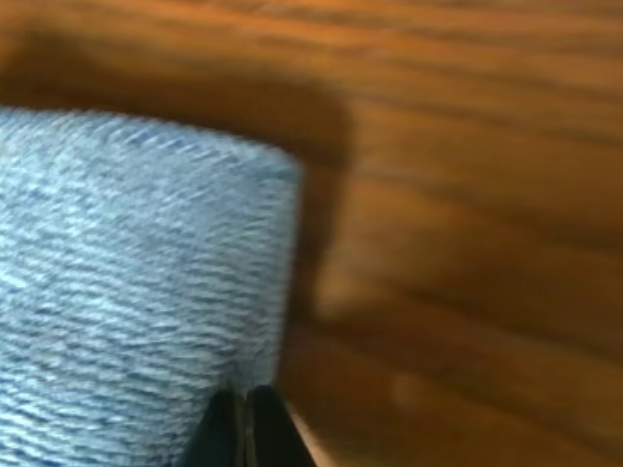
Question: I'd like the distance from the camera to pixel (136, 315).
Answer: Pixel (136, 315) appears at a camera distance of 8.3 centimeters.

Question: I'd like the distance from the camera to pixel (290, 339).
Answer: Pixel (290, 339) appears at a camera distance of 11.0 centimeters.

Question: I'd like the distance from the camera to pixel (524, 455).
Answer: Pixel (524, 455) appears at a camera distance of 10.1 centimeters.

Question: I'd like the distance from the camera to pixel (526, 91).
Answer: Pixel (526, 91) appears at a camera distance of 10.3 centimeters.

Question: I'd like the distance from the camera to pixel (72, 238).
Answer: Pixel (72, 238) appears at a camera distance of 8.6 centimeters.

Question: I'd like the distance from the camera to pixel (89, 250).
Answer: Pixel (89, 250) appears at a camera distance of 8.5 centimeters.

